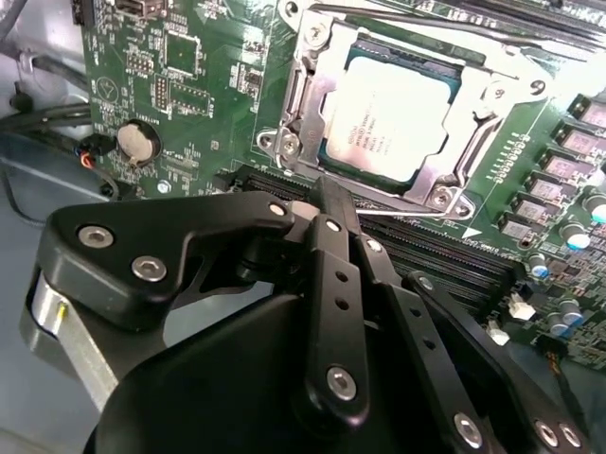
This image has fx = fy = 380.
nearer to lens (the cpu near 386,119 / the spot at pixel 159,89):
The cpu near 386,119
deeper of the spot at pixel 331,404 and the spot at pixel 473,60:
The spot at pixel 473,60
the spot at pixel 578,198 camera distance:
150 millimeters
